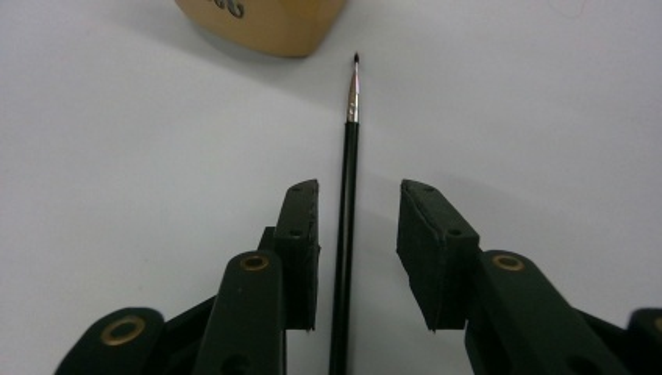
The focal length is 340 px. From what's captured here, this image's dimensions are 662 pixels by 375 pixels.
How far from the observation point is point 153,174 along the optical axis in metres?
0.135

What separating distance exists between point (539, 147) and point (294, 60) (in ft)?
0.363

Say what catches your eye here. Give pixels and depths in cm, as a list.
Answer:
- thin black brush [344,211]: 12.8 cm

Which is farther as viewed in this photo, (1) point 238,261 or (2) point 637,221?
(2) point 637,221

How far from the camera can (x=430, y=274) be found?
7.8 cm

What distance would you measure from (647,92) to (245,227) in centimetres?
17.8

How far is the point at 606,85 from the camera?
147 mm

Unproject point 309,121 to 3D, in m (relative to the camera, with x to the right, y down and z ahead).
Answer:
(-0.009, -0.028, 0.143)

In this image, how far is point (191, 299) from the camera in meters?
0.119

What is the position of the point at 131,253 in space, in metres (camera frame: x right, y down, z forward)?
(-0.073, 0.025, 0.124)

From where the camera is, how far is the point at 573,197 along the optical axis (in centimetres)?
13.0

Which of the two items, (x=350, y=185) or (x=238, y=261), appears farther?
(x=350, y=185)

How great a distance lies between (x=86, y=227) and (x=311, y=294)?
103 millimetres

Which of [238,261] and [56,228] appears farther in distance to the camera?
[56,228]

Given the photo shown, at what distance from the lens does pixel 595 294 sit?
0.385 feet

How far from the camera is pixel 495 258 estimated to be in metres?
0.071

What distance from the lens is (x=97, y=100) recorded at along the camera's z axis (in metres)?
0.147

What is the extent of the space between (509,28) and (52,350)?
22.5 centimetres
